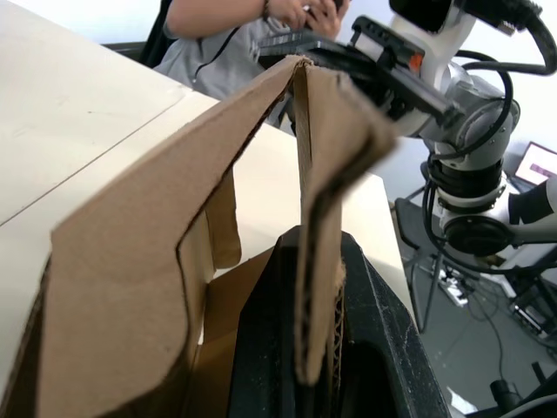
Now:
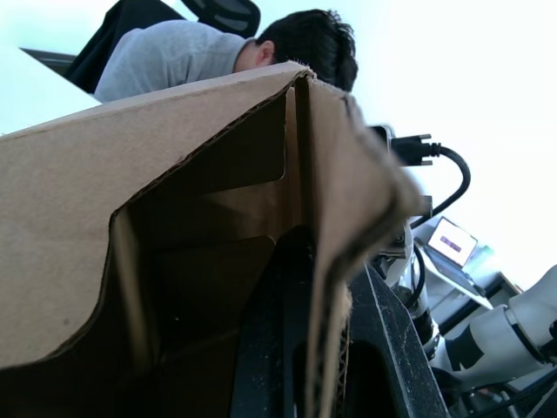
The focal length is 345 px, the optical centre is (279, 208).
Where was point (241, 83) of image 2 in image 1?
moved
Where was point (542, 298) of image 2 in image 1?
out of view
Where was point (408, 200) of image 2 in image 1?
on the gripper
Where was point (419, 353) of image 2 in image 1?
on the gripper
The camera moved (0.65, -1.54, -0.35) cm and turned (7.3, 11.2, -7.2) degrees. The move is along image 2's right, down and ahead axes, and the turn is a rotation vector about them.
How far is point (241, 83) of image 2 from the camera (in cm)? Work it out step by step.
In image 1: it moved, so can't triangulate
Depth ≈ 6.1 cm
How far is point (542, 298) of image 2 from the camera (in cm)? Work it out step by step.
In image 1: out of view, so can't triangulate
Depth ≈ 31.6 cm
